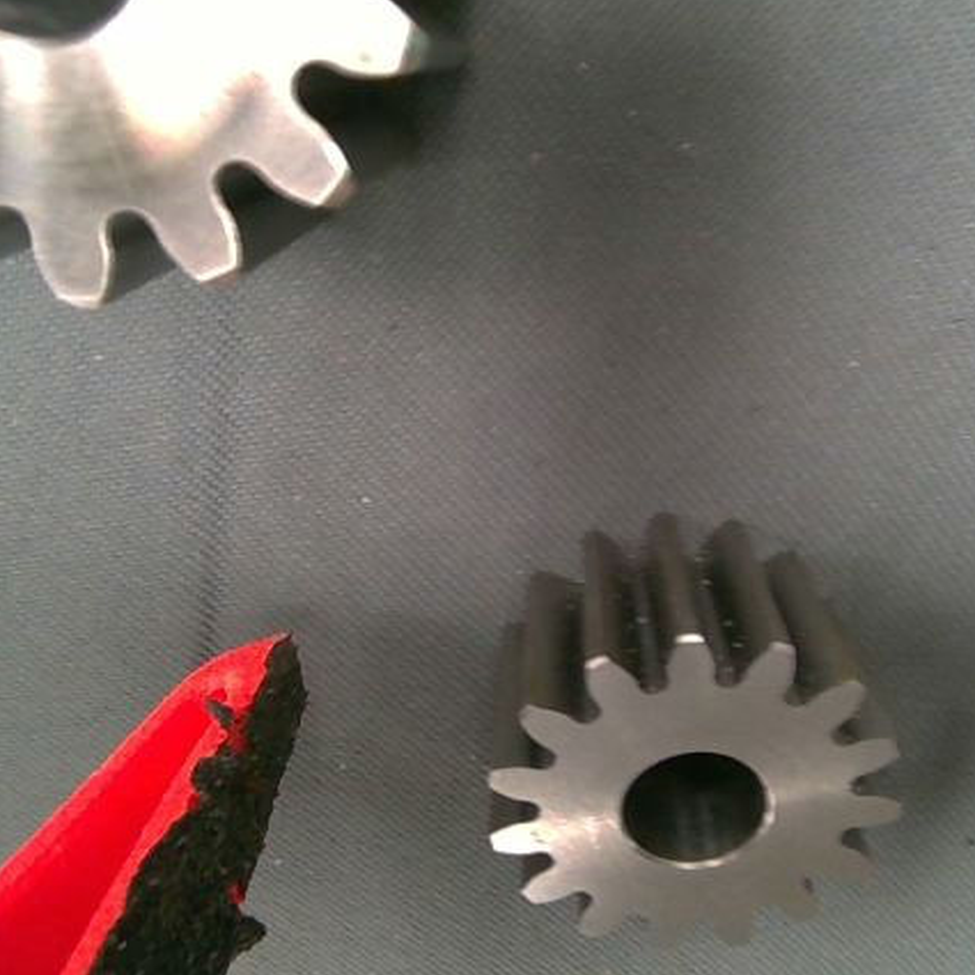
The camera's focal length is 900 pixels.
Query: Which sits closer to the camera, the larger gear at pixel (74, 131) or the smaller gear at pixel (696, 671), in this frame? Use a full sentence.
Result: When the larger gear at pixel (74, 131) and the smaller gear at pixel (696, 671) are compared by distance to the camera, the closer is the larger gear.
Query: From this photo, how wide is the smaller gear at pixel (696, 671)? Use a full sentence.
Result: A grasp on the smaller gear at pixel (696, 671) requires a jaw opening of about 3.8 cm.
